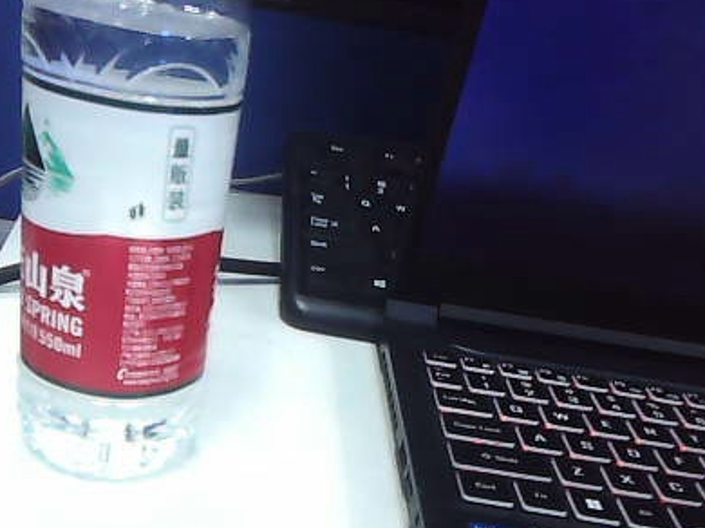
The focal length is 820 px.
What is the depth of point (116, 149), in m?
0.219
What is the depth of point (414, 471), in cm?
26.8
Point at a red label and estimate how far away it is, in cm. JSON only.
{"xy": [123, 310], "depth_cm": 24.1}
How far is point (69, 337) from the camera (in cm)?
24.6
